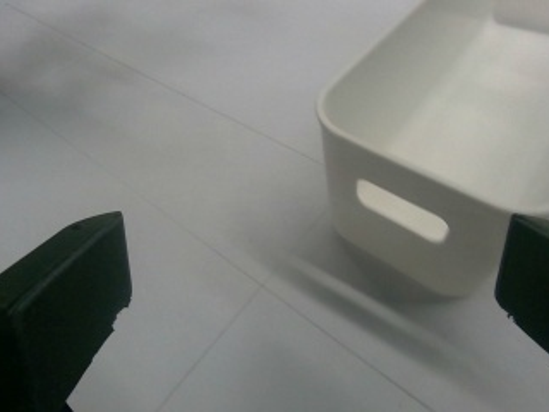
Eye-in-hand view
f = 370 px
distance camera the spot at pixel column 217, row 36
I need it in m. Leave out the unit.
0.366
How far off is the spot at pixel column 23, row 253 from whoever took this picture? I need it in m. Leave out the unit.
0.250
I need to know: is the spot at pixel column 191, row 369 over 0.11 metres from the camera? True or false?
True.
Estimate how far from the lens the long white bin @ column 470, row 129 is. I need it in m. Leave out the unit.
0.255
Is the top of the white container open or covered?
It is open.
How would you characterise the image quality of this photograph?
The image is somewhat soft and grainy, with muted lighting.
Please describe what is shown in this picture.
A white plastic bin with a slot-shaped handle opening rests on a pale surface marked with thin lines, with two dark gripper fingers visible at the left and right edges.
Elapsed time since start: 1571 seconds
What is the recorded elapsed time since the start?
1571 seconds
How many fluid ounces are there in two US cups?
16 fluid ounces
